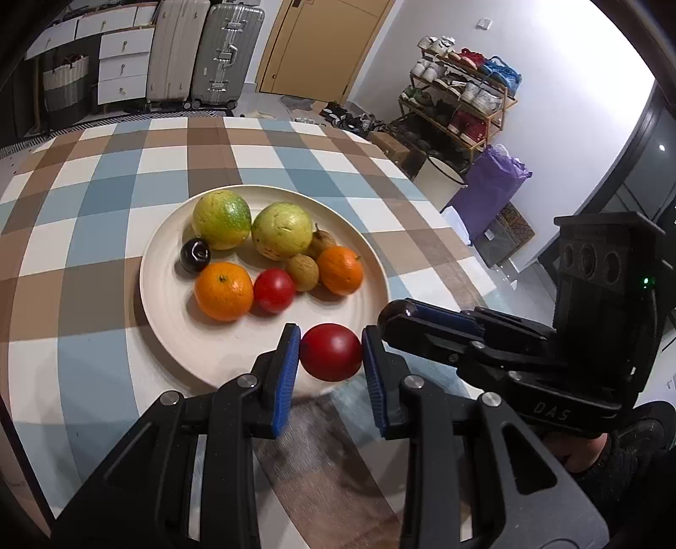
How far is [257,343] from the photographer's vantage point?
0.176 meters

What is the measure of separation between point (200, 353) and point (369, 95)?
2.780m

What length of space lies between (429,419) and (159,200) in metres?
0.291

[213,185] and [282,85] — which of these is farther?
[282,85]

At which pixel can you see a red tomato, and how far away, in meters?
(331, 351), 0.114 meters

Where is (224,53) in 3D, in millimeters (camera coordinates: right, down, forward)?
(-671, -1334, 1132)

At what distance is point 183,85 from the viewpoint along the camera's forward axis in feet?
3.941

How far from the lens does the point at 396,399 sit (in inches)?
3.05

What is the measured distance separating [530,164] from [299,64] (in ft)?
6.901

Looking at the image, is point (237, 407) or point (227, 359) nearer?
point (237, 407)

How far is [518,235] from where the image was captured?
125.7cm

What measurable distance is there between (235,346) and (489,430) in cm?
16.1

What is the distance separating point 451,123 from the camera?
51.08 inches

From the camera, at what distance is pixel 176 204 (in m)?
0.233

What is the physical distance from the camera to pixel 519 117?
3.567ft

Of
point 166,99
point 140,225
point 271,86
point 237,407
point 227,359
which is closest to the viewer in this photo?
point 237,407

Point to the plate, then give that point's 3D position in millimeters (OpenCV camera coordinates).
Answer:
[169, 321], at (-110, 39, 150)

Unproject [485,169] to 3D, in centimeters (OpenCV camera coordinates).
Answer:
(83.5, -51.1, 115.6)

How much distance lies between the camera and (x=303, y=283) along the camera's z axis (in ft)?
0.665
